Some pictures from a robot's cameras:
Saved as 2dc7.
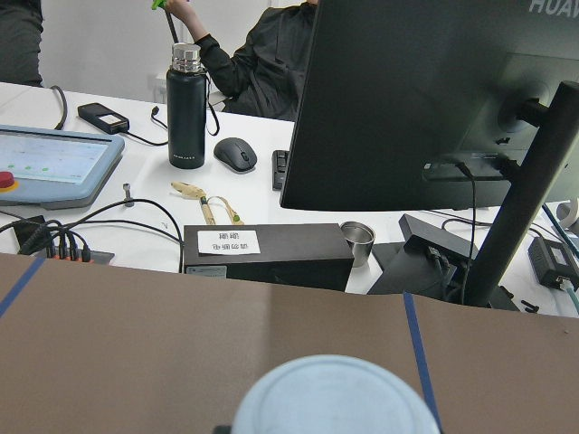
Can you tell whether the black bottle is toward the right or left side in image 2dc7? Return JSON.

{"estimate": "left"}

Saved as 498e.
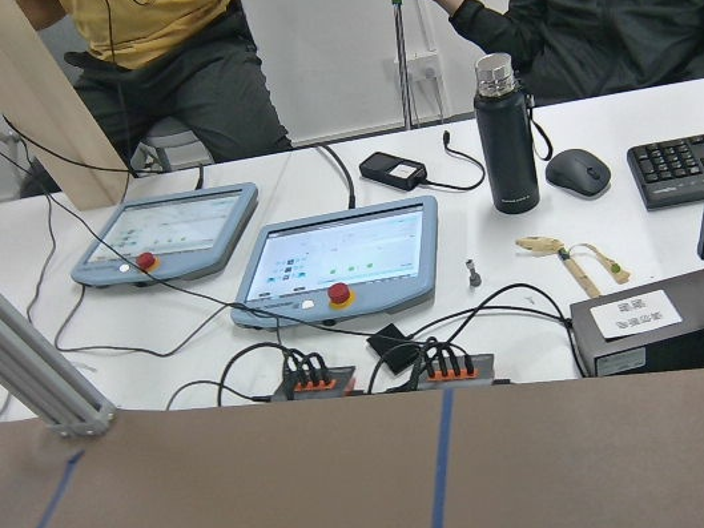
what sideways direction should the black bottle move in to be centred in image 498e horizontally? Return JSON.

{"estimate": "left"}

